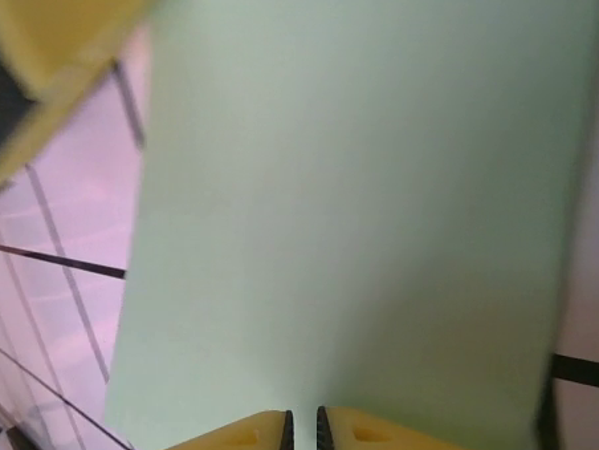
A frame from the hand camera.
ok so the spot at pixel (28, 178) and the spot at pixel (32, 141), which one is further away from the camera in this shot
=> spot at pixel (28, 178)
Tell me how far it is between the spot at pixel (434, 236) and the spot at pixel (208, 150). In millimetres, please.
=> 58
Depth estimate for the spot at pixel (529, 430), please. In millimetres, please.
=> 81
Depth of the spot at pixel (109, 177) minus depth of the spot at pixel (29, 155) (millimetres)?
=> 41
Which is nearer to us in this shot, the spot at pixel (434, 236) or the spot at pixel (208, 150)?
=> spot at pixel (434, 236)
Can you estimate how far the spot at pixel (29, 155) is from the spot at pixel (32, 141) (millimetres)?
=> 15
